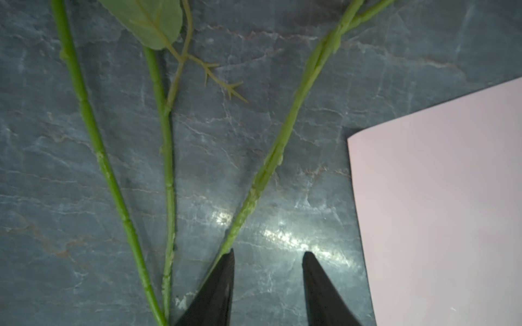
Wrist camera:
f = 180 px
With 0.09 meters more along my pointing direction, would I still be short of the pink wrapping paper sheet at 435,163? True or false? False
What's the lateral misalignment of the pink wrapping paper sheet at 435,163 relative to the jaws, in m? No need to be exact. Tell me briefly. 0.11 meters right to line up with the pink wrapping paper sheet at 435,163.
wrist view, fingers at the pink wrapping paper sheet at 435,163, up or down? Tell me briefly. Nudge it up.
